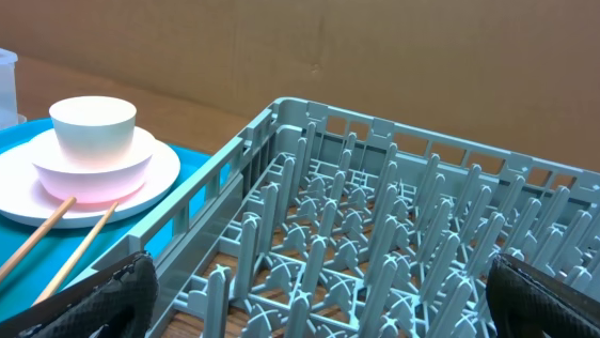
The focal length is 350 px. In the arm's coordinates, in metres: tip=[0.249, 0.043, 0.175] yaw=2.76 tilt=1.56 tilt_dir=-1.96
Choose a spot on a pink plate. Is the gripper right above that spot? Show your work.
Pink plate: at (14, 193)
Spot straight below the gripper: below the picture
Offset right in the picture ≈ -0.273 m
Offset up in the picture ≈ 0.210 m
Picture right, in the arm's axes = (cos(yaw), sin(yaw)) = (cos(2.76), sin(2.76)) = (-0.928, 0.372)
Picture up, in the arm's axes = (-sin(yaw), cos(yaw)) = (-0.372, -0.928)
Move = offset right · picture right + offset up · picture up = -0.273 · (-0.928, 0.372) + 0.210 · (-0.372, -0.928) = (0.175, -0.296) m
New position = tip + move = (0.249, 0.043) + (0.175, -0.296) = (0.424, -0.253) m
Length of the move = √(0.175² + (-0.296)²) = 0.344 m
Lined up (within 0.02 m)? 0.344 ≥ 0.02, so no
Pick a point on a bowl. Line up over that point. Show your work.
Bowl: at (94, 119)
Spot straight below the gripper: below the picture
Offset right in the picture ≈ -0.211 m
Offset up in the picture ≈ 0.246 m
Picture right, in the arm's axes = (cos(yaw), sin(yaw)) = (cos(2.76), sin(2.76)) = (-0.928, 0.372)
Picture up, in the arm's axes = (-sin(yaw), cos(yaw)) = (-0.372, -0.928)
Move = offset right · picture right + offset up · picture up = -0.211 · (-0.928, 0.372) + 0.246 · (-0.372, -0.928) = (0.104, -0.307) m
New position = tip + move = (0.249, 0.043) + (0.104, -0.307) = (0.353, -0.264) m
Length of the move = √(0.104² + (-0.307)²) = 0.324 m
Already lined up (within 0.02 m)? 0.324 ≥ 0.02, so no
